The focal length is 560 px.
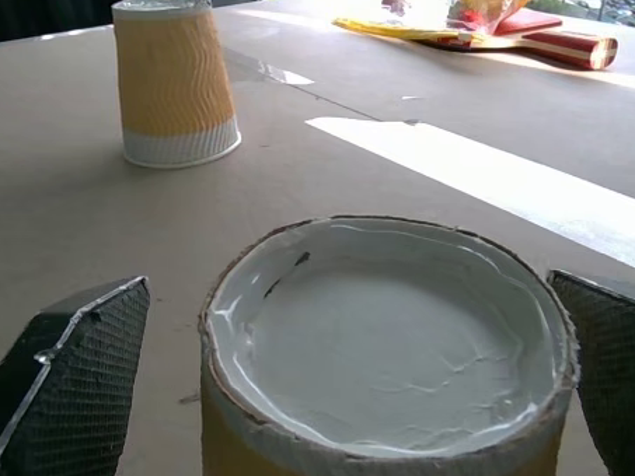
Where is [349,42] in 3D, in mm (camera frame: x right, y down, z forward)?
(33, -203, 581)

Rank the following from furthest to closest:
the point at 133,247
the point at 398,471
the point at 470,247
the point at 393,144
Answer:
the point at 393,144 > the point at 133,247 > the point at 470,247 > the point at 398,471

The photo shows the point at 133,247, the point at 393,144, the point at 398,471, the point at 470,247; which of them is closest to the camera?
the point at 398,471

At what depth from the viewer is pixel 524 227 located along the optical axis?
0.261 metres

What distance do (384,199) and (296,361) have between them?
212mm

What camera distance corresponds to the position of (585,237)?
25.4cm

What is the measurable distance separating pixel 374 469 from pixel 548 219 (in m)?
0.226

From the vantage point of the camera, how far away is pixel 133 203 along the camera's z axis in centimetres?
28.8

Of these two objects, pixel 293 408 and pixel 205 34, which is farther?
pixel 205 34

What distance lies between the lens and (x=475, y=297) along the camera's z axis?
86 mm

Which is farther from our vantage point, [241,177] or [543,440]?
[241,177]

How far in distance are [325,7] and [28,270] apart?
61.5cm

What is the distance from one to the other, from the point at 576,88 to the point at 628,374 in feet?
1.355

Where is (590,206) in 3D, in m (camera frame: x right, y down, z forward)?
(0.132, -0.015, 0.277)

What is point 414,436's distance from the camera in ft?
0.229

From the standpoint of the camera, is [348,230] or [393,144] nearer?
[348,230]

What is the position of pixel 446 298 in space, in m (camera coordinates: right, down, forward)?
(0.020, 0.009, 0.087)

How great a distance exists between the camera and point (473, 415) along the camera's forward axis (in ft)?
0.234

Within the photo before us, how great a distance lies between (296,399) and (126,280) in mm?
35

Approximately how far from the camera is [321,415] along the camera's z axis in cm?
7.2

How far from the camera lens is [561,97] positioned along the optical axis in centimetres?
41.8

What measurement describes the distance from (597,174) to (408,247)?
0.831ft

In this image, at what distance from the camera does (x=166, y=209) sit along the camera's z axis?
0.282m
